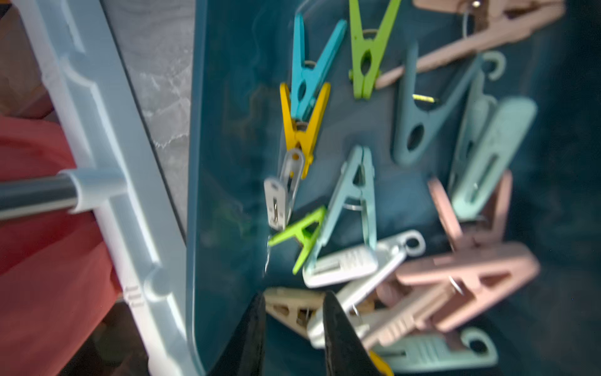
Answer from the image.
<question>is the point at x=409, y=187 closer than 7 centimeters to the camera
True or false?</question>
<answer>false</answer>
<question>distance the point at x=409, y=187 and the point at x=306, y=147</question>
<answer>about 6.5 centimeters</answer>
<question>For this image, determine the depth of the point at x=542, y=241.</question>
<answer>about 9.3 centimeters</answer>
<question>Which one's nearer, the point at x=133, y=273 or the point at x=67, y=276?</question>
<answer>the point at x=67, y=276</answer>
<question>What is the depth value of the point at x=306, y=147?</question>
<answer>about 12.9 centimeters</answer>
<question>Give the depth of the point at x=455, y=357 relative to the camera.</question>
<answer>about 10.7 centimeters</answer>
<question>What depth would a depth sensor at the camera report for the point at x=395, y=77?</question>
<answer>about 11.2 centimeters</answer>
